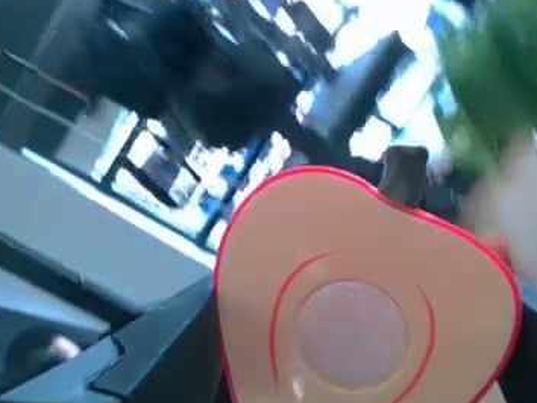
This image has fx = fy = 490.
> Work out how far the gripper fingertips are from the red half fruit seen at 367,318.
0.8 in
